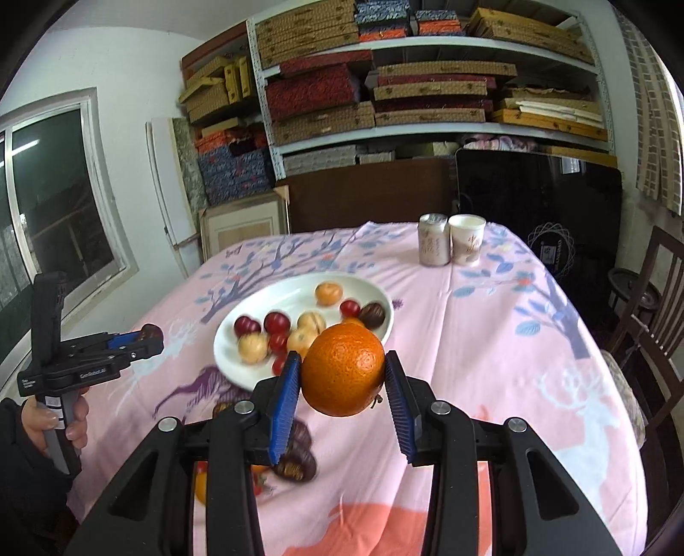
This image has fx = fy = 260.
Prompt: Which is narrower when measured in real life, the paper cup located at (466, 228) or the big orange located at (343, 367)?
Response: big orange

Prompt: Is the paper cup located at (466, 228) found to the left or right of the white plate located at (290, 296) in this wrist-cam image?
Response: right

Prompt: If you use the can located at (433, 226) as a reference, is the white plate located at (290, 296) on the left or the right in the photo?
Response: left

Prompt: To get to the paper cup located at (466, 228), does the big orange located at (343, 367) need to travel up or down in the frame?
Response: up

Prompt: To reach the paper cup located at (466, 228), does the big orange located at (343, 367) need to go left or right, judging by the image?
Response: right

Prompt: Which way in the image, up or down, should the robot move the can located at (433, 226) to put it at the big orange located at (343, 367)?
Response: down

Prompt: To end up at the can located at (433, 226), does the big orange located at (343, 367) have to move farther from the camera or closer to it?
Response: farther

